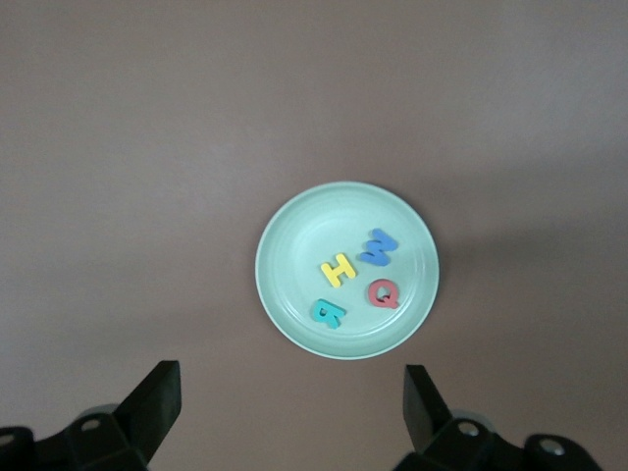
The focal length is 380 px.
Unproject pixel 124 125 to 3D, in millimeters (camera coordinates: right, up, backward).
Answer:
(-224, 133, -439)

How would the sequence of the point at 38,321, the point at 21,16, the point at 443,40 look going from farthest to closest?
the point at 38,321
the point at 21,16
the point at 443,40

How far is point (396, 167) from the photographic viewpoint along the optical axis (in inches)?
16.57

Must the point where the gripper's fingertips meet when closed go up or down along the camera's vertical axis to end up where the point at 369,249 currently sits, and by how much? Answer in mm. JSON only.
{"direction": "up", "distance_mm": 51}

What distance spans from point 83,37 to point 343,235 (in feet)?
1.21

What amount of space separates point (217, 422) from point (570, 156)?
0.53 metres

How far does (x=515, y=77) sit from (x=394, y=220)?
195 millimetres

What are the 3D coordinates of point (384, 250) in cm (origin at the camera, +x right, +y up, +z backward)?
(7.5, -1.2, -42.4)

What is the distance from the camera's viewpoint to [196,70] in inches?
16.62

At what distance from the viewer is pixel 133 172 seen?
447 mm

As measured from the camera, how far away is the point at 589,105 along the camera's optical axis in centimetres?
39.5

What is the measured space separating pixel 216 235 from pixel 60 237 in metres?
0.20

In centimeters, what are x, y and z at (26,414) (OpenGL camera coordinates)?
(-39.6, -23.8, -51.4)

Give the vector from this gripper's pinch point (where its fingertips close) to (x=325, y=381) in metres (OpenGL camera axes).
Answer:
(0.020, -0.113, -0.306)

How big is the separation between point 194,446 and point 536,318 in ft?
1.51

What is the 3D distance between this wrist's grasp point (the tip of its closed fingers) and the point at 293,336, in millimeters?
279

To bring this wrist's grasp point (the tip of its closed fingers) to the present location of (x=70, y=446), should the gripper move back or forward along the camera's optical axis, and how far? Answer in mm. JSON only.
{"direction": "back", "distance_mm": 67}

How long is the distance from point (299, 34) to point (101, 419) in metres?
0.41

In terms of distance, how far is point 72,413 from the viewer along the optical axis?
0.51 metres

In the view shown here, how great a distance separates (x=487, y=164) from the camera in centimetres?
41.2

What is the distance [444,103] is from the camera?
406 millimetres

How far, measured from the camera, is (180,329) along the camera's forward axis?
0.47 m

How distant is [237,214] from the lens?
0.45 meters

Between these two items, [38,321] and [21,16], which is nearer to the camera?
[21,16]

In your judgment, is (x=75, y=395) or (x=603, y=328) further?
(x=75, y=395)

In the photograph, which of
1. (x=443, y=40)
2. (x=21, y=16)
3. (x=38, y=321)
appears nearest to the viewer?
(x=443, y=40)

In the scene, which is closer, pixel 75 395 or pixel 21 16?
pixel 21 16
